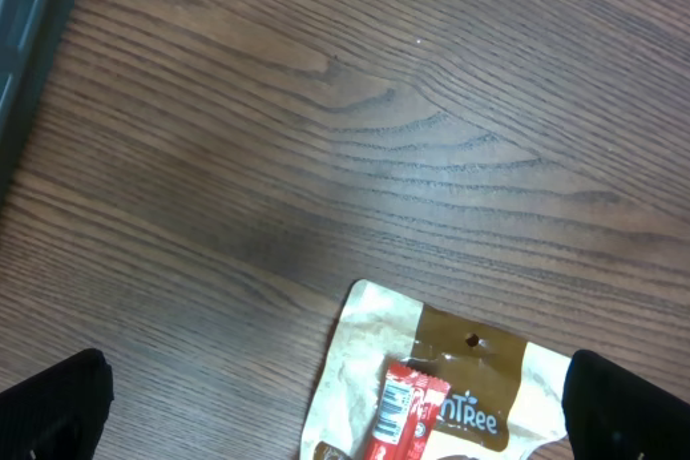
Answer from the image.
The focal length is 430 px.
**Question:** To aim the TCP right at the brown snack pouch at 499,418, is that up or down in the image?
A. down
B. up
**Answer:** A

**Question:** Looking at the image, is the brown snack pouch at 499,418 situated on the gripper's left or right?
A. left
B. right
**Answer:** B

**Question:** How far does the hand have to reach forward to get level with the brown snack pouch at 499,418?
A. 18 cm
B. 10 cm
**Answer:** B

